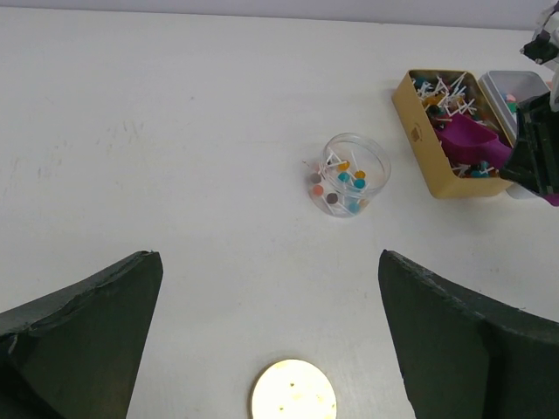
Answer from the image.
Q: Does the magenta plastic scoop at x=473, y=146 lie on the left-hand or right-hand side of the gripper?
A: Right
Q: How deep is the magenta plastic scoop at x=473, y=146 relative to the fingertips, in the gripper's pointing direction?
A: Approx. 0.300 metres
